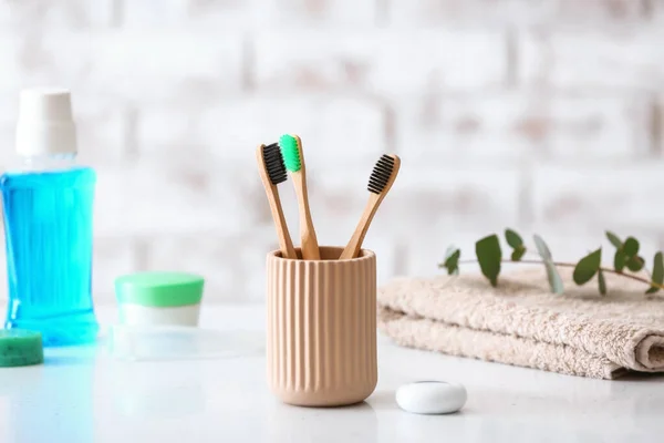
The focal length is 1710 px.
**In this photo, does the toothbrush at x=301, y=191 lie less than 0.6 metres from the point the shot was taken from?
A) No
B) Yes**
A) No

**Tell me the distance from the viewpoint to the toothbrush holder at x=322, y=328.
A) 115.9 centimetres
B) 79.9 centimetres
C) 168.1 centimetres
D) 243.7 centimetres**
A) 115.9 centimetres

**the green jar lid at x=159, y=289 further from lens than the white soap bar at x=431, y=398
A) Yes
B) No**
A) Yes

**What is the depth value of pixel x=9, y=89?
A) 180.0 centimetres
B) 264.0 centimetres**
A) 180.0 centimetres

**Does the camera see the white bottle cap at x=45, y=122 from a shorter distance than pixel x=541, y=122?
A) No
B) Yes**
B) Yes

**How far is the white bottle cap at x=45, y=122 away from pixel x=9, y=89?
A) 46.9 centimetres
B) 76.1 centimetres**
A) 46.9 centimetres

